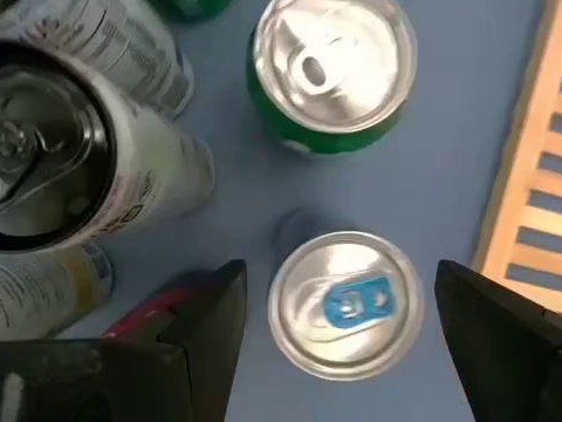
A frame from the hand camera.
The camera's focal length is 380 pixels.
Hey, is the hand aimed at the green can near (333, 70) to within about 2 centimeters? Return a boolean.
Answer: false
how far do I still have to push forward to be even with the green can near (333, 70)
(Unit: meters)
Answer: 0.04 meters
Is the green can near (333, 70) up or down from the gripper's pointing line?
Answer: up
